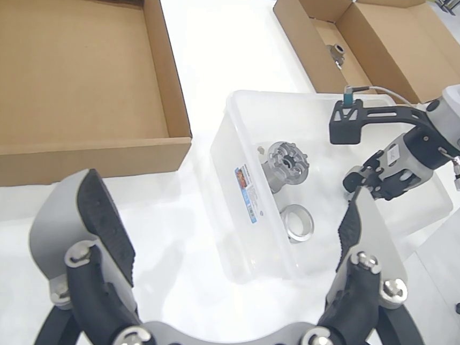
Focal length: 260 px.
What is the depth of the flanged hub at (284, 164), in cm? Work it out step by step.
True size ≈ 5.5 cm
Edges: (276, 142), (293, 185)
Apparent size = √((293 − 276)² + (185 − 142)²) = 46 px
Distance = focal length × true size ÷ apparent size = 260 × 5.5 ÷ 46 = 31.1 cm
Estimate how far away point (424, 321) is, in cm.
102.0
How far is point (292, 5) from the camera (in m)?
0.483
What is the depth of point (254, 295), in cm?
28.6
